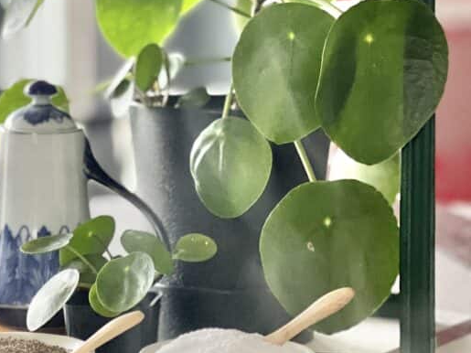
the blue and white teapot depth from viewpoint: 1.5 metres
